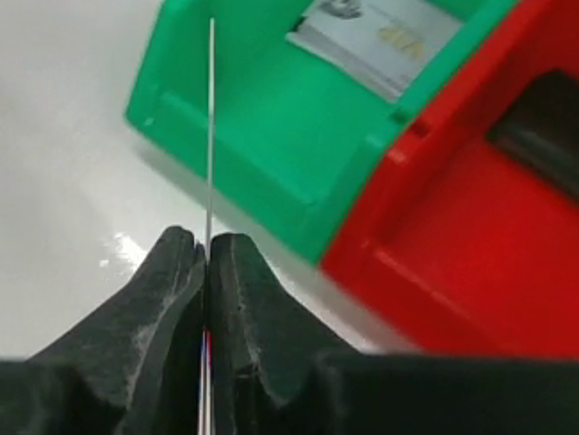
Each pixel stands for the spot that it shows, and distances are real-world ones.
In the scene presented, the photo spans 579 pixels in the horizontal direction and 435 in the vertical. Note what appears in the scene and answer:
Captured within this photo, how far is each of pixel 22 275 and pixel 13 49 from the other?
140mm

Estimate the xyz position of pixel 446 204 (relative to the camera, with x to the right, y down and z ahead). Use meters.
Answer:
(0.075, -0.007, 0.347)

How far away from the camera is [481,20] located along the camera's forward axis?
295 millimetres

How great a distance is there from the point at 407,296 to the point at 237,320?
8.02 inches

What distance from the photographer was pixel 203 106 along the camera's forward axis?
1.120 ft

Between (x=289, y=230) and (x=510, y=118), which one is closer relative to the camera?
(x=289, y=230)

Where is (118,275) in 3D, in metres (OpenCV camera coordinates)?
(-0.083, 0.028, 0.335)

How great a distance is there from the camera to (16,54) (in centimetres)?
38.7

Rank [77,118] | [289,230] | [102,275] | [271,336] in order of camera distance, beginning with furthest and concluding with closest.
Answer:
[77,118] > [102,275] > [289,230] > [271,336]

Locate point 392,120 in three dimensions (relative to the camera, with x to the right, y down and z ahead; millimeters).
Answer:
(40, -38, 276)

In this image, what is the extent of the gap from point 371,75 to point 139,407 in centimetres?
31.6

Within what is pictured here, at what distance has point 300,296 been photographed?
1.093 feet

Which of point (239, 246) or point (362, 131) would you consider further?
point (362, 131)

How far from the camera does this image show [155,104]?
0.323m

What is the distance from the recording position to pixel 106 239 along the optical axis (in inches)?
13.46

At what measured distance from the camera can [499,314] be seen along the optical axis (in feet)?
1.070

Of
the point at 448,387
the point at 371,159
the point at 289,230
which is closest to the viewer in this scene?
the point at 448,387

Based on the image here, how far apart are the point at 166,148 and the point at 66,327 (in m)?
0.096

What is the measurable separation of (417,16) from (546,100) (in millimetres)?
79

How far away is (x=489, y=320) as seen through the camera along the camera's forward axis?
1.065 feet

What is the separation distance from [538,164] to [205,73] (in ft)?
0.553

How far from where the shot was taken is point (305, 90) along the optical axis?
1.212 feet

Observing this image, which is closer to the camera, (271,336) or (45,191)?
(271,336)
